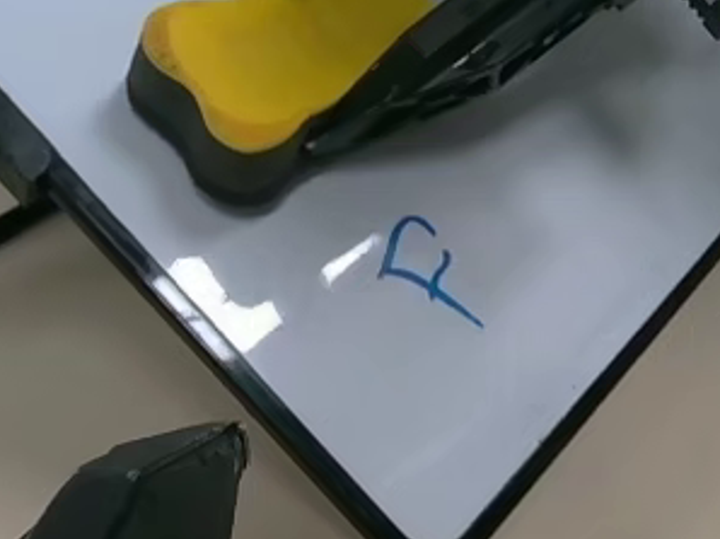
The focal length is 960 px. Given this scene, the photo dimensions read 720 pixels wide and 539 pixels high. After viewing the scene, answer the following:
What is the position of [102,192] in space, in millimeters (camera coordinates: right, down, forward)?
(-47, -14, 185)

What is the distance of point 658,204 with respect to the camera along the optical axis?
235 mm

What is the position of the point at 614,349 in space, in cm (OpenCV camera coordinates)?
(5.8, 1.8, 21.4)

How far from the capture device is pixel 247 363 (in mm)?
182

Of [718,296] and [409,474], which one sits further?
[718,296]

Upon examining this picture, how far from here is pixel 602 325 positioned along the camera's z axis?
21.5 cm

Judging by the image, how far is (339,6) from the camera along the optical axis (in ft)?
0.661

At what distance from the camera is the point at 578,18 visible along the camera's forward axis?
8.03 inches

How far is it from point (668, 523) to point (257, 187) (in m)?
0.111

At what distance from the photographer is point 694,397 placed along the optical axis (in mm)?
221

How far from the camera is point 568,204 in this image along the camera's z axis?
22.4cm

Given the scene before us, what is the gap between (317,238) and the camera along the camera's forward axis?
0.197 metres

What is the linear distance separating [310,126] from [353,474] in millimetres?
67

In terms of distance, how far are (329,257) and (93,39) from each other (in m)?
0.061

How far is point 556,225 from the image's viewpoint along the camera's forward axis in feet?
0.722

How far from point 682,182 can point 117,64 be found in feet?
0.452

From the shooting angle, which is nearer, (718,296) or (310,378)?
(310,378)

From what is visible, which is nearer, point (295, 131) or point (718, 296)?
point (295, 131)

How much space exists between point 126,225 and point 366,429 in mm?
58

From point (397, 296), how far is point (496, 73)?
5.1 centimetres

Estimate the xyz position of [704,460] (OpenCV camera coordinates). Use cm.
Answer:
(7.8, 4.3, 20.7)
